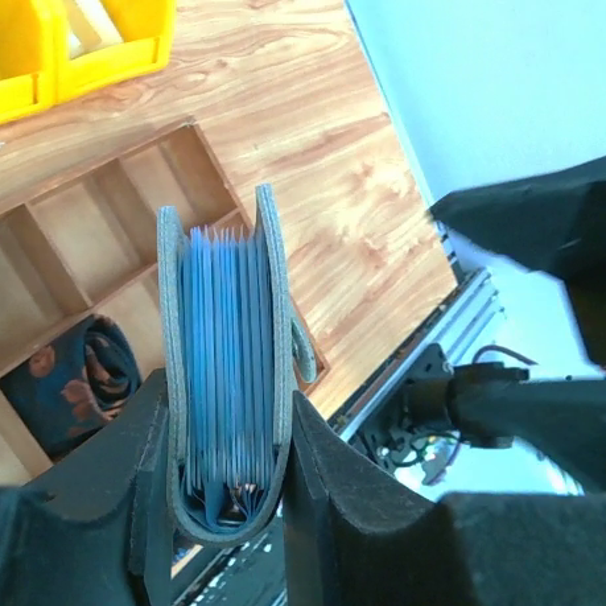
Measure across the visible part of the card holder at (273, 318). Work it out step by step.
Actual size: about 6.4 cm
Edges: (234, 231), (244, 541)
Size in the image = sqrt((244 - 234)^2 + (541 - 231)^2) = 310 px
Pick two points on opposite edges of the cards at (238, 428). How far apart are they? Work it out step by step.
Actual size: about 6.4 cm
Edges: (236, 234), (240, 543)
Size in the image = sqrt((240 - 236)^2 + (543 - 234)^2) = 309 px
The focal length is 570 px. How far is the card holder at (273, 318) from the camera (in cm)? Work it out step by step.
Distance from the camera = focal length * actual size / size in the image = 570 * 6.4 / 310 = 11.8 cm
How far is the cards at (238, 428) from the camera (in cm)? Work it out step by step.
Distance from the camera = focal length * actual size / size in the image = 570 * 6.4 / 309 = 11.8 cm
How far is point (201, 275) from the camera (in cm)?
12.1
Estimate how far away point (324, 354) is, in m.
0.603
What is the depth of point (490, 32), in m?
0.718
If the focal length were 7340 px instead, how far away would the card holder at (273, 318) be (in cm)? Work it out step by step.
Distance from the camera = focal length * actual size / size in the image = 7340 * 6.4 / 310 = 151.5 cm
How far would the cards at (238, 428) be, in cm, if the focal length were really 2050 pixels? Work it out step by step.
Distance from the camera = focal length * actual size / size in the image = 2050 * 6.4 / 309 = 42.5 cm
